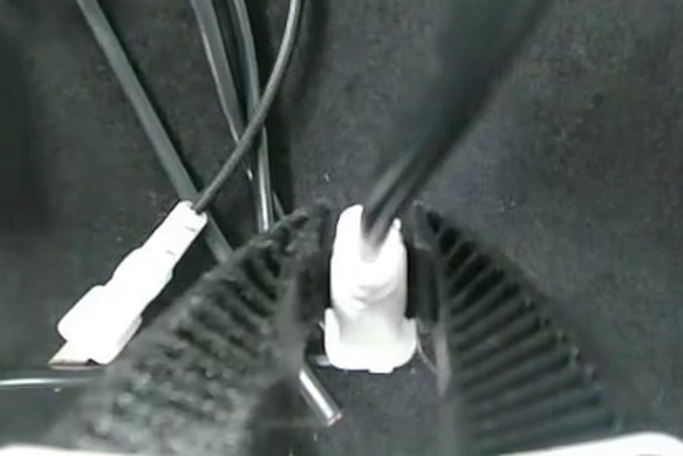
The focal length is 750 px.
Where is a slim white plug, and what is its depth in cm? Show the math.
Position in the image: (121, 300)
Edge pixels: (63, 362), (206, 219)
Span in pixels = sqrt((206 - 63)^2 + (362 - 219)^2) = 202 px
Physical span ≈ 4.7 cm
Distance from the camera = focal length * physical span / span in pixels = 750 * 4.7 / 202 = 17.5 cm
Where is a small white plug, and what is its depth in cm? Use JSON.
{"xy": [370, 305], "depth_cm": 12.7}
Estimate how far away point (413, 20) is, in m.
0.18
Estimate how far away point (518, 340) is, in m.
0.10
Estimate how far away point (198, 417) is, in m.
0.09
